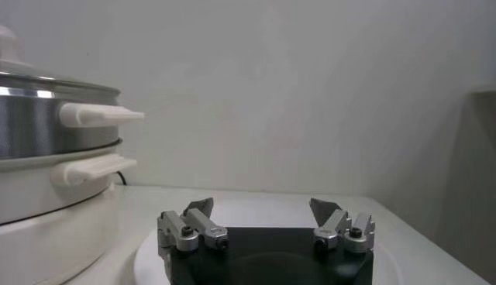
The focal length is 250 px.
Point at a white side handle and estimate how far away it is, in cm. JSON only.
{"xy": [80, 115], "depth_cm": 24.3}
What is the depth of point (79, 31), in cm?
61.1
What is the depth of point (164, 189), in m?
0.63
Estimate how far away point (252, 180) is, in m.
0.64
